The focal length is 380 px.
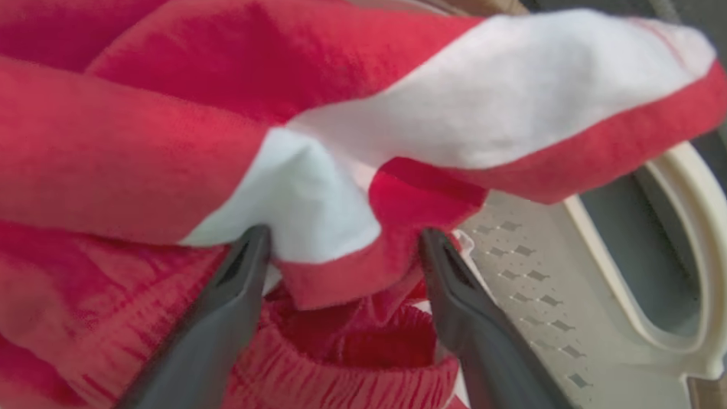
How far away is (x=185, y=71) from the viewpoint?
0.266 feet

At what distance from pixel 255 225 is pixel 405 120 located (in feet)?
0.15

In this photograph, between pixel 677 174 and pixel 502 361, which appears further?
pixel 677 174

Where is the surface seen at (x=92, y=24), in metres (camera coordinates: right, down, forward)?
(-0.059, -0.039, 0.076)

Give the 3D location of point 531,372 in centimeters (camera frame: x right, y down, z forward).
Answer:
(3.0, 3.0, 6.7)

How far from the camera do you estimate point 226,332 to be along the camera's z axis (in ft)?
0.24

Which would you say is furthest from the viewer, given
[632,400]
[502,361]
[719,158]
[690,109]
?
[719,158]

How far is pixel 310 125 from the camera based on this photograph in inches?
3.65

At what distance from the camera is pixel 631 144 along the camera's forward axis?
9.1cm

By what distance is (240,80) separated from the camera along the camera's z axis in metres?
0.09

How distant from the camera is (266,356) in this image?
0.09m

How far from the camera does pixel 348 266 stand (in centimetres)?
9.6

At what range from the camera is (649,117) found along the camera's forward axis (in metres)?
0.09

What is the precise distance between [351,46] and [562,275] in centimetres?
12.6

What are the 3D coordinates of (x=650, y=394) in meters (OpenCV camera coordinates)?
(0.109, 0.072, 0.141)

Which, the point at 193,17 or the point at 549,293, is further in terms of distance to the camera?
the point at 549,293

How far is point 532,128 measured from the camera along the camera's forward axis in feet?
0.30

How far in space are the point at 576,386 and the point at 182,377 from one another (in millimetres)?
171

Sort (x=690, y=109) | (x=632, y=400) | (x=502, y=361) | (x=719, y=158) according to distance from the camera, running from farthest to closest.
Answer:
(x=719, y=158) → (x=632, y=400) → (x=690, y=109) → (x=502, y=361)

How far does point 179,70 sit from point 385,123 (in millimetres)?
49

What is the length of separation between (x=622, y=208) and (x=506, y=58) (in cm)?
28.8

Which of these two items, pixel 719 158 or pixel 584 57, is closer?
pixel 584 57

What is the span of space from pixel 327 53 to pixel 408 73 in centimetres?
1.9
